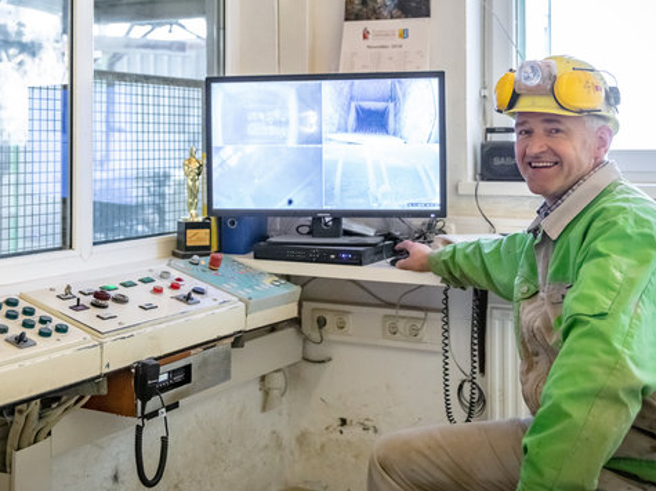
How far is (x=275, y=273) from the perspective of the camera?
2490 mm

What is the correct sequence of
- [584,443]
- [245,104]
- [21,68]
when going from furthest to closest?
[245,104] → [21,68] → [584,443]

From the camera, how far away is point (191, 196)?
2.54 metres

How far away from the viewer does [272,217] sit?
269cm

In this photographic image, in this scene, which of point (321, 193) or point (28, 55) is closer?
point (28, 55)

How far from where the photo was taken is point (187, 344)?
195 cm

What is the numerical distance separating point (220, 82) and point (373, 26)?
2.03 ft

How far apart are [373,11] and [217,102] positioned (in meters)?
0.68

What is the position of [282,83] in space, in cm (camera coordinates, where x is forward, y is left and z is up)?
(245, 14, 48)

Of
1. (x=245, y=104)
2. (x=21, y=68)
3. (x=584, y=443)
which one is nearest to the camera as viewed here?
(x=584, y=443)

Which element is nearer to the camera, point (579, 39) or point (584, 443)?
point (584, 443)

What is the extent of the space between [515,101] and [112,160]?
3.97ft

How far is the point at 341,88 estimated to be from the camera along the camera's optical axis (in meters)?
2.44

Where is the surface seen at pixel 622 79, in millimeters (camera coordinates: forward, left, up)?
(2686, -932, 531)

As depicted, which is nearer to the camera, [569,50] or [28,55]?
[28,55]

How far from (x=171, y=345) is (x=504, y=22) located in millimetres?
1625

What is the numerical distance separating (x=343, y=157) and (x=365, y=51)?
51 centimetres

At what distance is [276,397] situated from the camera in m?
2.79

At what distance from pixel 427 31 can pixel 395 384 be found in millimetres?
1160

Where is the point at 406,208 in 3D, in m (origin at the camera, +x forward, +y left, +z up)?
(2.44, -0.23, 0.11)

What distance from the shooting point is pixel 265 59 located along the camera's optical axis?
9.46 ft

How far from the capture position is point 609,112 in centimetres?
177

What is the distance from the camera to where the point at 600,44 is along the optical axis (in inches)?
106
